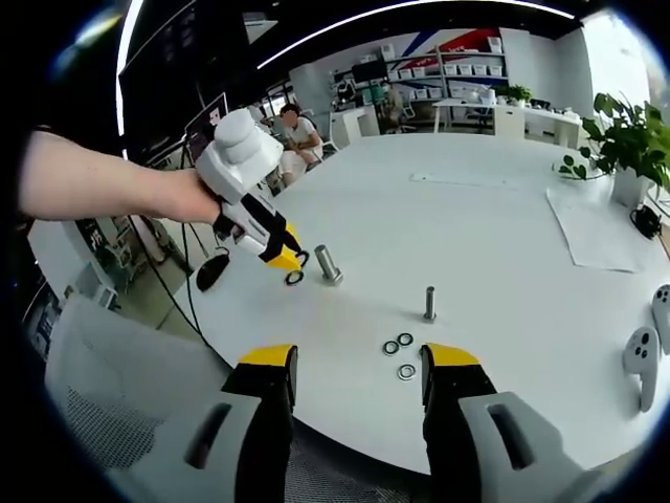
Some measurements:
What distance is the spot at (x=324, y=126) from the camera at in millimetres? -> The camera is separated from the spot at (x=324, y=126) by 2633 mm.
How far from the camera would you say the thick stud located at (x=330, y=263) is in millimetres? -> From the viewpoint of this photo, the thick stud located at (x=330, y=263) is 333 mm away.
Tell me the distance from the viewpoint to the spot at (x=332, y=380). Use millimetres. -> The camera depth at the spot at (x=332, y=380) is 230 mm.
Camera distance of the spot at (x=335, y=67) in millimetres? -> The distance from the camera to the spot at (x=335, y=67) is 4066 mm.
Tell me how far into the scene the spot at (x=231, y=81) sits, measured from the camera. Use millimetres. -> The camera is separated from the spot at (x=231, y=81) by 3425 mm.
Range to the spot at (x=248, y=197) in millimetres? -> The spot at (x=248, y=197) appears at a camera distance of 239 mm.
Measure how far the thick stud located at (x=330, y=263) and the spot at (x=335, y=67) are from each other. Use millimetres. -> The real-world distance between the thick stud located at (x=330, y=263) and the spot at (x=335, y=67) is approximately 5844 mm.
